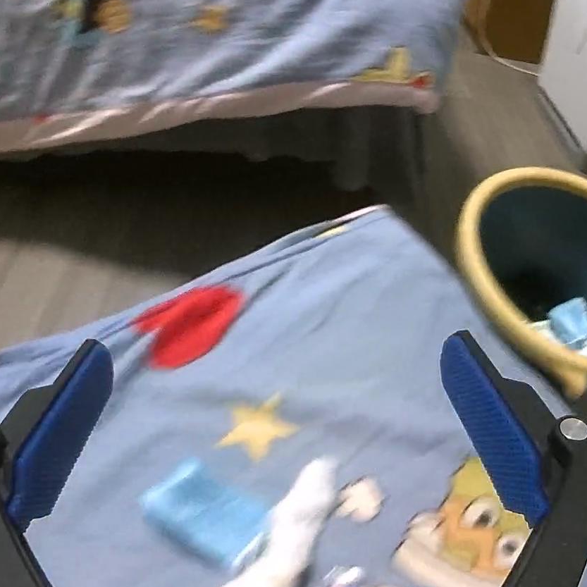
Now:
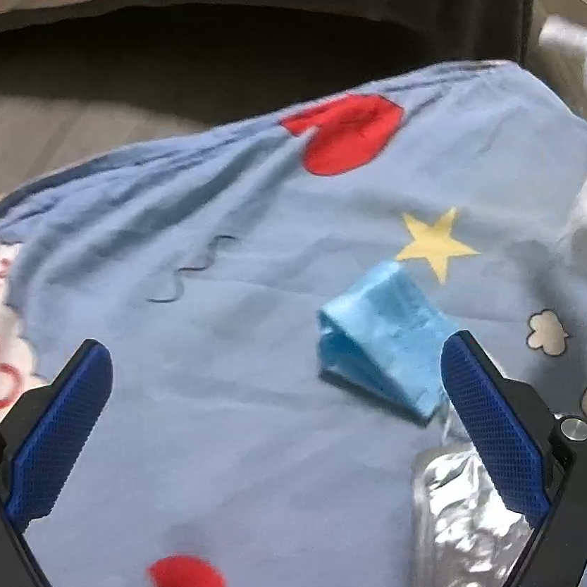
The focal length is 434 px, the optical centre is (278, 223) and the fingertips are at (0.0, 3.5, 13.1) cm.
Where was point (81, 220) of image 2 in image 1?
out of view
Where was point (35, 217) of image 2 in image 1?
out of view
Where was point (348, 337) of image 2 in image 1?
[157, 518]
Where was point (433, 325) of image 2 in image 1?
[242, 501]
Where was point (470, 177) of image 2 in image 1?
[299, 358]
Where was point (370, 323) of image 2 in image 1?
[174, 509]
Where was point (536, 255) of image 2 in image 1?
[359, 428]
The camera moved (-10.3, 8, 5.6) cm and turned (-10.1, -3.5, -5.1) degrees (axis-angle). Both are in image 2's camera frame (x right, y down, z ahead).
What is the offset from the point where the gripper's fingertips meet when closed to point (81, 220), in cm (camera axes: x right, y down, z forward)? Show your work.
Match in image 1: out of view, so can't triangulate
Estimated depth ≈ 24.7 cm
Right of the camera ≈ -12.1 cm
Down from the camera ≈ -0.1 cm
Offset = (right, down, depth) − fingertips = (-12.1, -0.1, 24.7) − (0.0, 3.5, 13.1) = (-12.1, -3.6, 11.6) cm
Would closing now pinch that exact spot? no
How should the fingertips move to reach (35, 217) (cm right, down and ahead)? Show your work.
Match in image 1: out of view, so can't triangulate
Estimated depth ≈ 25.2 cm
Right of the camera ≈ -15.9 cm
Down from the camera ≈ -0.4 cm
Offset = (right, down, depth) − fingertips = (-15.9, -0.4, 25.2) − (0.0, 3.5, 13.1) = (-15.9, -3.9, 12.1) cm
Would closing now pinch that exact spot? no
